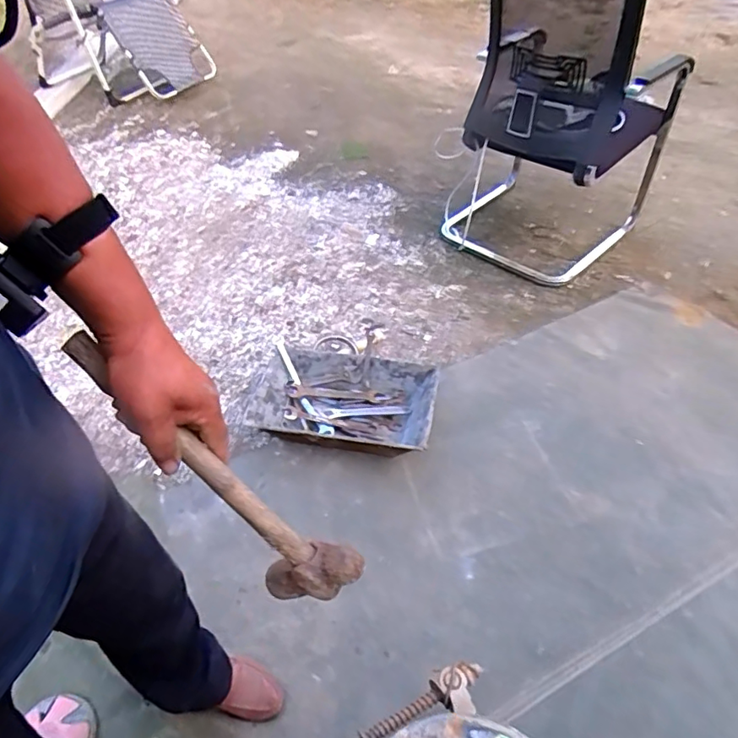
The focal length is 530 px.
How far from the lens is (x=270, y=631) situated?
1.07 metres

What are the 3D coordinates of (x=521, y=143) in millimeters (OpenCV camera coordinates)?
(467, -688, 1706)

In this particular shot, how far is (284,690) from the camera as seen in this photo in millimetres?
978

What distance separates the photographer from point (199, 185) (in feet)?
8.10

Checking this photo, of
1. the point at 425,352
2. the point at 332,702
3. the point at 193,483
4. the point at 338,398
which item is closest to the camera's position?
the point at 332,702

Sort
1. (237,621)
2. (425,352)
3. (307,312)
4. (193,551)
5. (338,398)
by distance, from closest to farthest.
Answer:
(237,621), (193,551), (338,398), (425,352), (307,312)

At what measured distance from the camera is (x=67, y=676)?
3.303ft

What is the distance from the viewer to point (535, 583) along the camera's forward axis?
3.760ft

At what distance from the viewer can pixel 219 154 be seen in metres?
2.67

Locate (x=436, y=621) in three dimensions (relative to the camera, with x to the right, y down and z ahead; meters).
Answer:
(0.145, 0.542, 1.111)

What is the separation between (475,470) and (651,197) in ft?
4.81

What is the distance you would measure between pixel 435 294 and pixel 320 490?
86.3cm

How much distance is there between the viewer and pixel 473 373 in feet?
5.19

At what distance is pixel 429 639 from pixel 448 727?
0.86m

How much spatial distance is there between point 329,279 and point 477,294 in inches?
20.97

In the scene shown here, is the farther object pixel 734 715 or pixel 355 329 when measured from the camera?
pixel 355 329

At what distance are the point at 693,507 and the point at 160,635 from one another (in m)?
1.18

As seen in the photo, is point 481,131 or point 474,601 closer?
point 474,601

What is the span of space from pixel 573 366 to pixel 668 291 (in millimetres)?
504

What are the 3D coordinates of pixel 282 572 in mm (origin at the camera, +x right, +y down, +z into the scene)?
(-81, 191, 483)

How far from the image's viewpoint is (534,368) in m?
1.58

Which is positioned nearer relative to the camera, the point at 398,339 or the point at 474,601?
the point at 474,601

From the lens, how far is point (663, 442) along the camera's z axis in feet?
4.47
